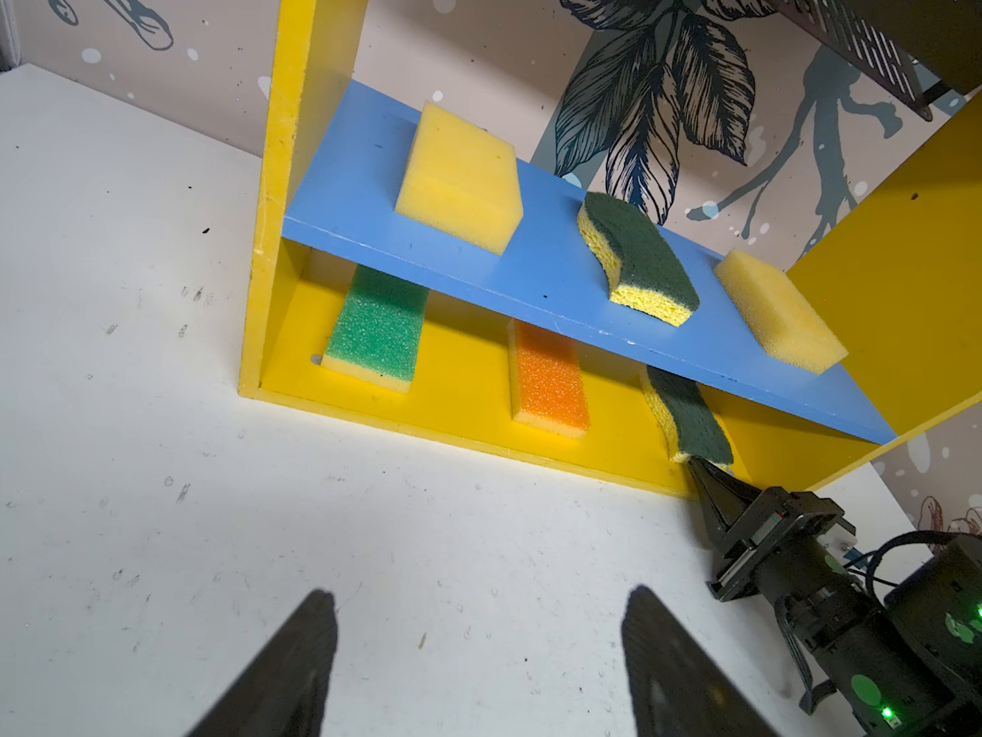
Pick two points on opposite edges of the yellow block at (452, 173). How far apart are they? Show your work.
Actual size ≈ 7.0 cm
Edges: (409, 156), (521, 202)
Apparent size = √((521 − 409)² + (202 − 156)²) = 121 px
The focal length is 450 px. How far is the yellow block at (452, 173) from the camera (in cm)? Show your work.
Depth = focal length × actual size ÷ apparent size = 450 × 7.0 ÷ 121 = 26.0 cm
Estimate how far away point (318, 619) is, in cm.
8.5
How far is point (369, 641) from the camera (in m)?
0.246
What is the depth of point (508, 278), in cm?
26.5
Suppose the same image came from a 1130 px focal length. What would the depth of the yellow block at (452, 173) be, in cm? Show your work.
Depth = focal length × actual size ÷ apparent size = 1130 × 7.0 ÷ 121 = 65.4 cm
